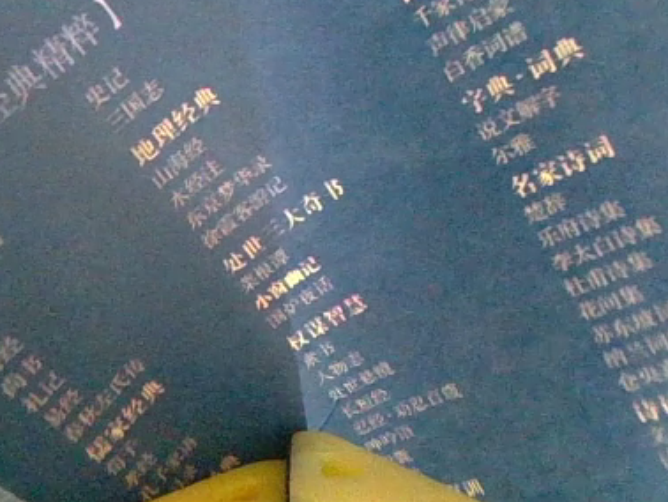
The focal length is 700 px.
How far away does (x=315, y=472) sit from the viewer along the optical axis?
8.0cm

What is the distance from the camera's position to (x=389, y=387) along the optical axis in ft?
0.292

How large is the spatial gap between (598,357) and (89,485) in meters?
0.062

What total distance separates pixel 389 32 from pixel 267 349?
3.9 cm

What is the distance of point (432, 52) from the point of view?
0.247 ft

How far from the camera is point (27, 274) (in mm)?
69

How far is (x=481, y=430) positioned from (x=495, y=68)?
0.145ft

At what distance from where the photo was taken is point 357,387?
0.089 m

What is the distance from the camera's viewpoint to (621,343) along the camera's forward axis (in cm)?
8.5

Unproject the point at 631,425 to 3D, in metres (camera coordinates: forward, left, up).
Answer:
(0.089, -0.036, -0.021)

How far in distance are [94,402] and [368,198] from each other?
0.039 meters

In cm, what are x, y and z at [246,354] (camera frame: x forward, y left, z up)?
(8.3, 1.1, -1.2)

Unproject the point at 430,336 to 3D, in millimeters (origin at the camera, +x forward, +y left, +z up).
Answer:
(87, -12, -10)

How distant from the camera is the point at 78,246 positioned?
71 mm

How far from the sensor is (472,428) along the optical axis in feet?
0.293

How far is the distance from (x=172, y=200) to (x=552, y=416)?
5.3cm

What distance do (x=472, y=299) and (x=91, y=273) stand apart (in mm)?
44

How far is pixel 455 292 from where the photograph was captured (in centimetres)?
8.5
